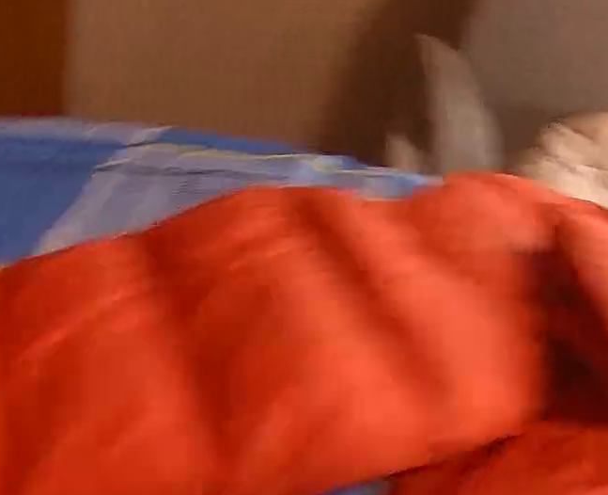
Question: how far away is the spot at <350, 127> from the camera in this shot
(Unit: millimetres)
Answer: 1321 mm.

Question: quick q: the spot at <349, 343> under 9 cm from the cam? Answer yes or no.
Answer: No.

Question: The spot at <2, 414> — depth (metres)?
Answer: 0.161 m.

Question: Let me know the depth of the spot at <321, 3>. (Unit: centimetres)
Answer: 120.7 cm.

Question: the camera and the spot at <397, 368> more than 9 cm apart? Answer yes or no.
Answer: Yes.

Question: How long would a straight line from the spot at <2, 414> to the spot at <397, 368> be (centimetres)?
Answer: 12.7 cm.

